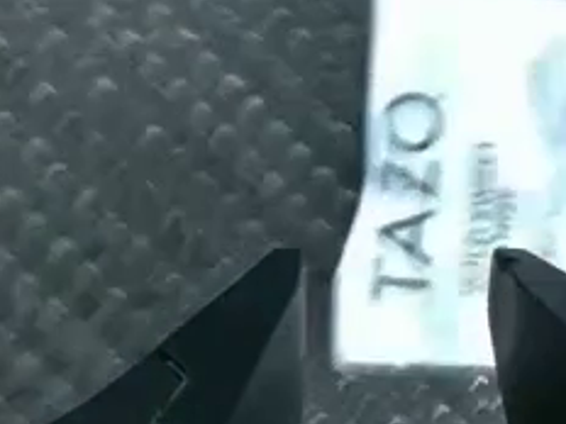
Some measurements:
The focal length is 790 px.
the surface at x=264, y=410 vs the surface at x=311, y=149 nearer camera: The surface at x=264, y=410
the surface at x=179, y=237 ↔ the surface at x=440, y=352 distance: 1.8 in
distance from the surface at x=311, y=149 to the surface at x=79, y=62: 1.5 in
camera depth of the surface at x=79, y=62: 4.7 in
